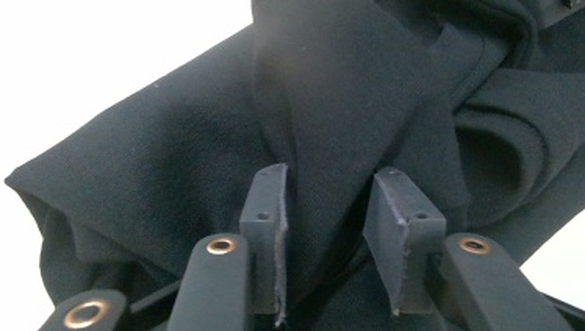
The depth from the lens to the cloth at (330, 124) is 0.097 meters.
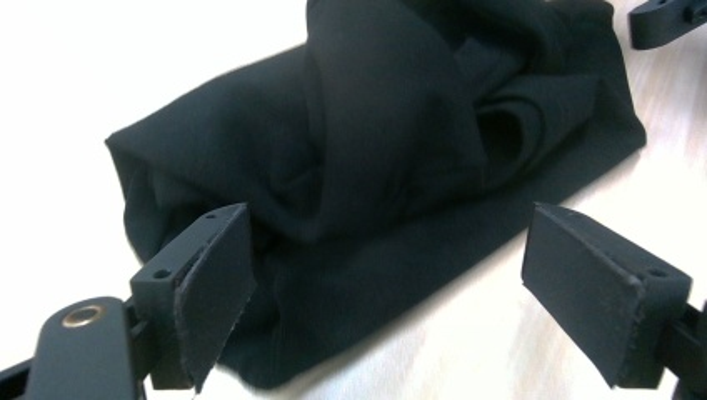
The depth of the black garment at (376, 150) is 0.130 meters.
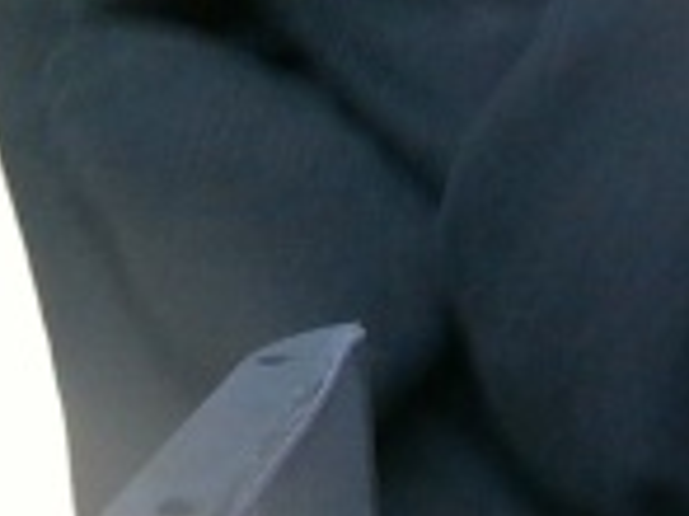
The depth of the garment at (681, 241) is 0.120 meters.
